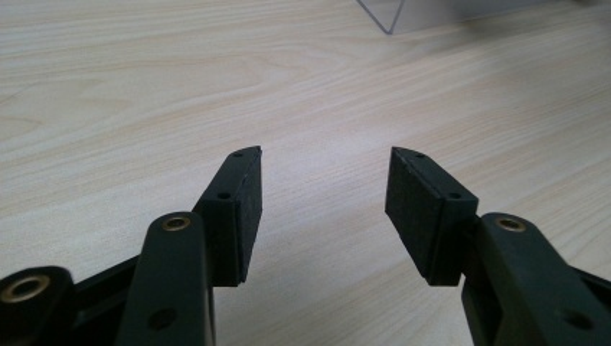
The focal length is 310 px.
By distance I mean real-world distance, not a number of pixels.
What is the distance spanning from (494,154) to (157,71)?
206 millimetres

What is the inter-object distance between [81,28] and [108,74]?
4.6 cm

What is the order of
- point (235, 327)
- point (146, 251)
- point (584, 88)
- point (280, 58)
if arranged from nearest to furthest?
point (146, 251)
point (235, 327)
point (280, 58)
point (584, 88)

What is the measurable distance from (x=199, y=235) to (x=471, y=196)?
6.5 centimetres

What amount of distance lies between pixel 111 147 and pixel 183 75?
0.196 ft

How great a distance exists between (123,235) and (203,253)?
0.292ft

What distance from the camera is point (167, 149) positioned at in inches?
6.20

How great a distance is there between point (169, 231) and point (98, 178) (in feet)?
0.327

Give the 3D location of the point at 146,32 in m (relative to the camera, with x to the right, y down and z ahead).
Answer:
(-0.102, -0.090, 0.199)

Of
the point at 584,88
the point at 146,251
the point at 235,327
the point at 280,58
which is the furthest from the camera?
the point at 584,88

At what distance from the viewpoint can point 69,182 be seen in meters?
0.141

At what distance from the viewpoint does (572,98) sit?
0.225 metres

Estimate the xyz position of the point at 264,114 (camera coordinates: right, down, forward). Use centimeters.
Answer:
(-2.3, -3.3, 17.8)

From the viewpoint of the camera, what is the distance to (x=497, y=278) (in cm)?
6.0

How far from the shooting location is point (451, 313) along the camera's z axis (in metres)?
0.135

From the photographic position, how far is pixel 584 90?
0.232m

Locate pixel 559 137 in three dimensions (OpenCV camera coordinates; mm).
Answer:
(165, -23, 202)

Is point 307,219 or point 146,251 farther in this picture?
point 307,219

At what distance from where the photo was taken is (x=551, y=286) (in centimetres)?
5.3

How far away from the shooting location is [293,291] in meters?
0.130

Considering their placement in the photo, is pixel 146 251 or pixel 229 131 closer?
pixel 146 251

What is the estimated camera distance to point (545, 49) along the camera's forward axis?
253 mm
